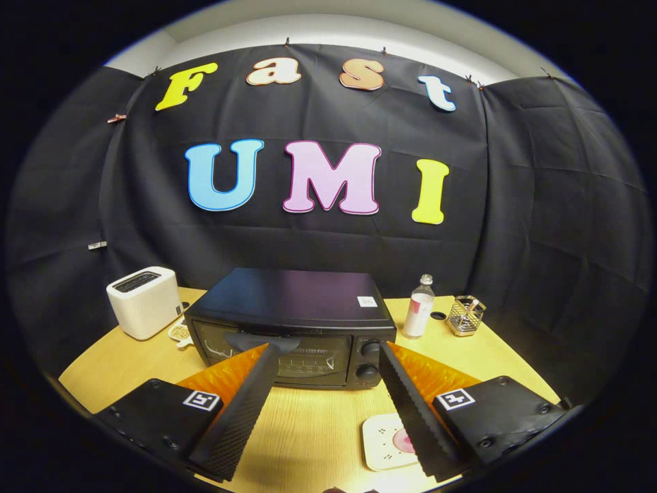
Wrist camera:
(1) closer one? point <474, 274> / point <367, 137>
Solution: point <367, 137>
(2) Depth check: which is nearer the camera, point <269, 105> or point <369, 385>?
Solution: point <369, 385>
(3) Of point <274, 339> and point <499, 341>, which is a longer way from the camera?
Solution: point <499, 341>
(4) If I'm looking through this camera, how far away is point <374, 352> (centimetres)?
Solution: 29.6 centimeters
